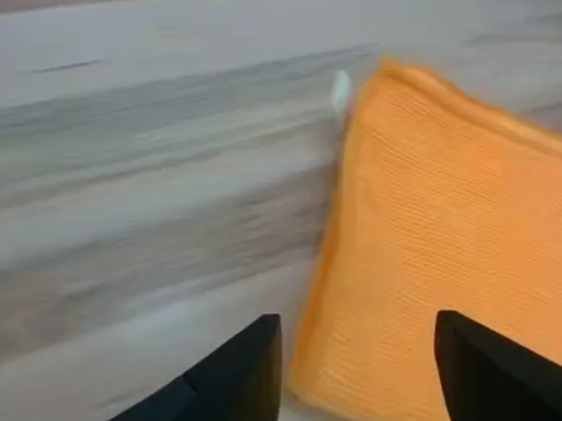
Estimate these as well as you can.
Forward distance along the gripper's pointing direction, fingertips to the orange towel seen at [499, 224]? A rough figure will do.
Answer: Approx. 10 centimeters.
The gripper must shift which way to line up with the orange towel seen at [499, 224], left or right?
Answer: Right.
